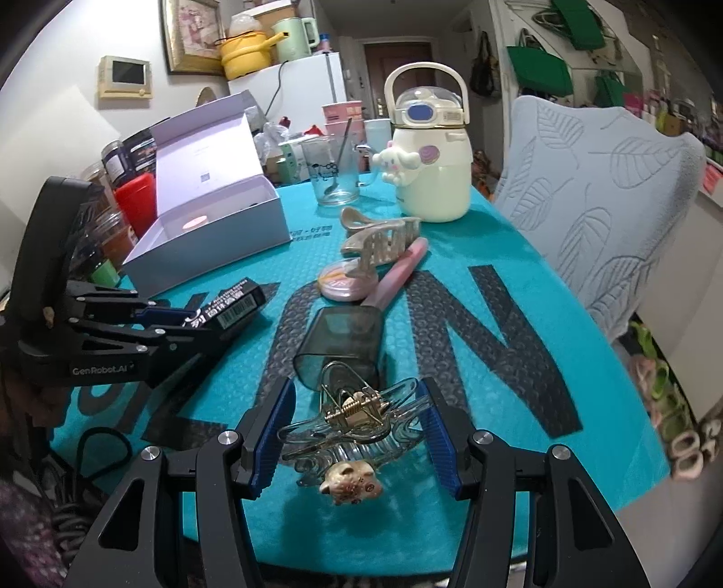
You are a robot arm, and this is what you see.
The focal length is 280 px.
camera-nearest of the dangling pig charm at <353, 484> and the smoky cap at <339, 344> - the dangling pig charm
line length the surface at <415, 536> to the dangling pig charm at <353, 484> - 46 mm
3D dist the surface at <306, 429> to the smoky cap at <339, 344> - 50 mm
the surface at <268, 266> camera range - 290 mm
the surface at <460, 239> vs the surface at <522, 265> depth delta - 54 mm
